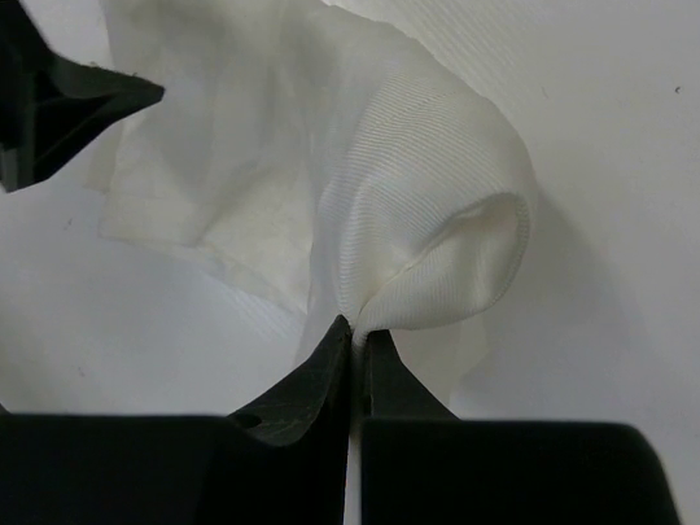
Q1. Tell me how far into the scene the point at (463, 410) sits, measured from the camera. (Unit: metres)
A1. about 0.358 m

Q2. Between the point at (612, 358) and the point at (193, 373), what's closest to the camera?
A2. the point at (612, 358)

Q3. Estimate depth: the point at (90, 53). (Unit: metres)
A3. about 0.370 m

